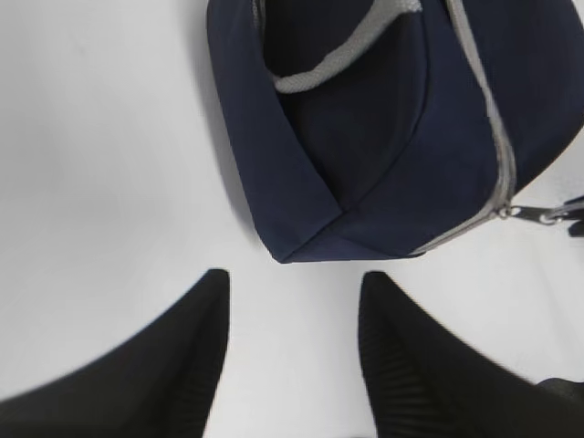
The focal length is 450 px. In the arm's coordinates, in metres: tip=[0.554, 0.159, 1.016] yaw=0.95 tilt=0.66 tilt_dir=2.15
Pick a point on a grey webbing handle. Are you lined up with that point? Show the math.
Grey webbing handle: pixel (338, 58)
Going straight down, the gripper lands at: (207, 315)
Offset right in the image ≈ 0.037 m
Offset up in the image ≈ 0.122 m
Image right, in the arm's axes = (cos(yaw), sin(yaw)) = (cos(0.95), sin(0.95)) = (0.582, 0.813)
Image up, in the arm's axes = (-sin(yaw), cos(yaw)) = (-0.813, 0.582)
Move = offset right · image right + offset up · image up = 0.037 · (0.582, 0.813) + 0.122 · (-0.813, 0.582) = (-0.078, 0.101) m
New position = tip + move = (0.554, 0.159) + (-0.078, 0.101) = (0.476, 0.260) m
Length of the move = √((-0.078)² + 0.101²) = 0.128 m
Lined up (within 0.02 m)? 0.128 ≥ 0.02, so no
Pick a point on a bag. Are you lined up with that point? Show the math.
Bag: pixel (384, 119)
Going straight down, the gripper lands at: (207, 315)
Offset right in the image ≈ 0.052 m
Offset up in the image ≈ 0.087 m
Image right, in the arm's axes = (cos(yaw), sin(yaw)) = (cos(0.95), sin(0.95)) = (0.582, 0.813)
Image up, in the arm's axes = (-sin(yaw), cos(yaw)) = (-0.813, 0.582)
Move = offset right · image right + offset up · image up = 0.052 · (0.582, 0.813) + 0.087 · (-0.813, 0.582) = (-0.040, 0.093) m
New position = tip + move = (0.554, 0.159) + (-0.040, 0.093) = (0.514, 0.252) m
Length of the move = √((-0.040)² + 0.093²) = 0.101 m
Lined up (within 0.02 m)? 0.101 ≥ 0.02, so no
